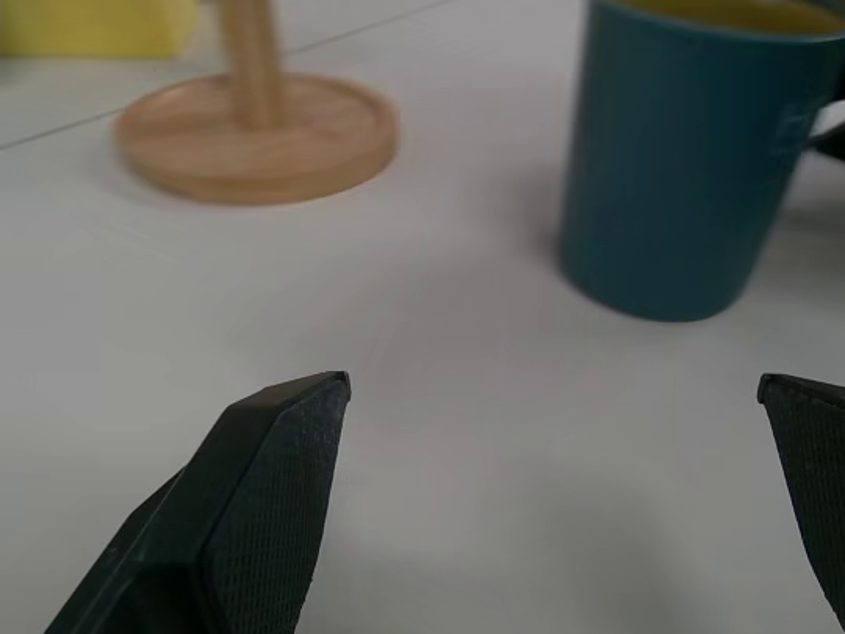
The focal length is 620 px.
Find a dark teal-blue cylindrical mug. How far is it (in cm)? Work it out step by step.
Pixel: (659, 119)
Endpoints: (574, 133), (798, 160)
Size in pixels = √((798 − 574)² + (160 − 133)²) = 226 px
Actual size ≈ 6.7 cm
Depth = focal length × actual size ÷ size in pixels = 620 × 6.7 ÷ 226 = 18.4 cm
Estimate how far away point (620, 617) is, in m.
0.125
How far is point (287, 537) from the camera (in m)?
0.075
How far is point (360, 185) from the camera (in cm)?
27.3
